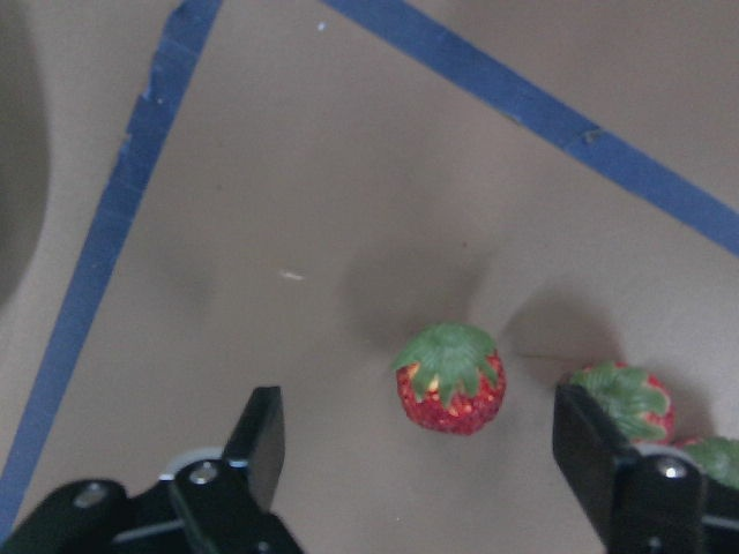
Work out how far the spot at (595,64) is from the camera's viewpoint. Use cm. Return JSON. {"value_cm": 13.1}
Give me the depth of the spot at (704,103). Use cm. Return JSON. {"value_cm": 13.5}
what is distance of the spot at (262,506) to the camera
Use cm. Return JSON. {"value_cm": 12.6}
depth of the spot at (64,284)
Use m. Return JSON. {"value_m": 0.158}
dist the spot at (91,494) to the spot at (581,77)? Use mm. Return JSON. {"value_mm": 139}
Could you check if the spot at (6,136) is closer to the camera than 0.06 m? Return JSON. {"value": false}
